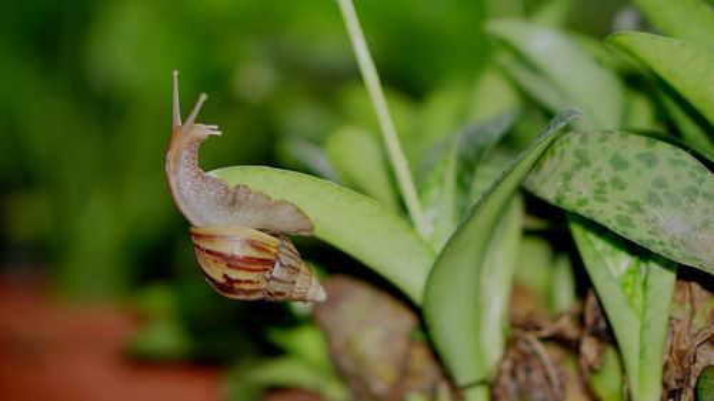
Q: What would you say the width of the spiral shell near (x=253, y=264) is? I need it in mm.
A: 14 mm
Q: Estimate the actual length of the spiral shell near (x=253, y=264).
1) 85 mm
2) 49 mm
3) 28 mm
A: 3) 28 mm
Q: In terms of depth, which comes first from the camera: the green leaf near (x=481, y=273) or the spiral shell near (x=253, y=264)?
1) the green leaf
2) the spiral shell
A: 2) the spiral shell
